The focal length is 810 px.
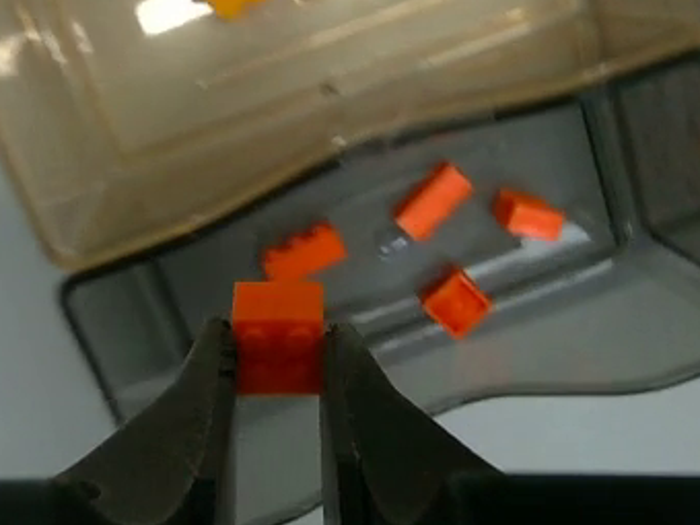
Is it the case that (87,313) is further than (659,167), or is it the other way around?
(659,167)

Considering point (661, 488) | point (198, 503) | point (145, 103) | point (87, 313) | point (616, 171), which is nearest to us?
point (661, 488)

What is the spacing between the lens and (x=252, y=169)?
23.9 centimetres

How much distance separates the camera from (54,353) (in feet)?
0.822

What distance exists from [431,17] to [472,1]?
0.042 feet

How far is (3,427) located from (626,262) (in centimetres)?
20.6

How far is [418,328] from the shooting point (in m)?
0.265

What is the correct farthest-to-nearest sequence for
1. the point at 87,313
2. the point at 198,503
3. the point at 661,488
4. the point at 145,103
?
the point at 145,103 → the point at 87,313 → the point at 198,503 → the point at 661,488

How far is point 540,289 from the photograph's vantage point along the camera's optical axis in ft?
0.872

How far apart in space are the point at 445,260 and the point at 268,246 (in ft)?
0.184

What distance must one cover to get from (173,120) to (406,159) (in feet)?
0.230

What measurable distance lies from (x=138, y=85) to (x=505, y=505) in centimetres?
21.2

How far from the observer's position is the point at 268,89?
23.2 cm

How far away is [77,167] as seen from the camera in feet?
0.678

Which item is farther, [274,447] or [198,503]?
[274,447]

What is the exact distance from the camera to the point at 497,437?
0.923 ft

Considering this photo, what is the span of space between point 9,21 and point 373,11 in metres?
0.099

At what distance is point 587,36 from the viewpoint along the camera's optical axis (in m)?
0.235

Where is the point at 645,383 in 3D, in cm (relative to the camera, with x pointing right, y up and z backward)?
(7.3, -3.0, -20.8)

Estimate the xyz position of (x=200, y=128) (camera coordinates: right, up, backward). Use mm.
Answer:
(-44, 39, -233)

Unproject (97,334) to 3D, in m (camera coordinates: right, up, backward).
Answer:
(-0.059, -0.017, -0.185)

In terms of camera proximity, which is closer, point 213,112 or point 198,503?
point 198,503

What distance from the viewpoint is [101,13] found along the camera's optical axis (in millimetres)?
220
